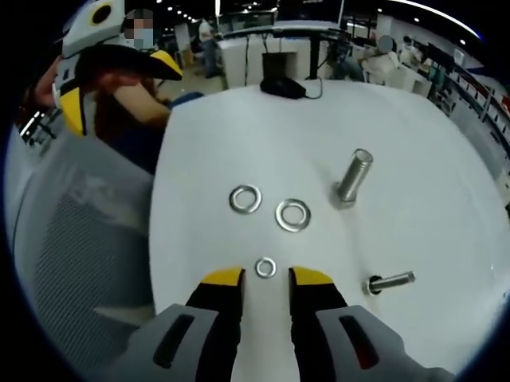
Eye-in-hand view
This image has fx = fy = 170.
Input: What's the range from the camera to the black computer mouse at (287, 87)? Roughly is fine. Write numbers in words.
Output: Thirty-one centimetres.
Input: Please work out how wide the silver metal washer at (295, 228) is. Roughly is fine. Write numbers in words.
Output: Four centimetres.
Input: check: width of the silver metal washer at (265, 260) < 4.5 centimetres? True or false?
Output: True.
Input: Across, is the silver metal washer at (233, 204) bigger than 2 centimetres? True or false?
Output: True.
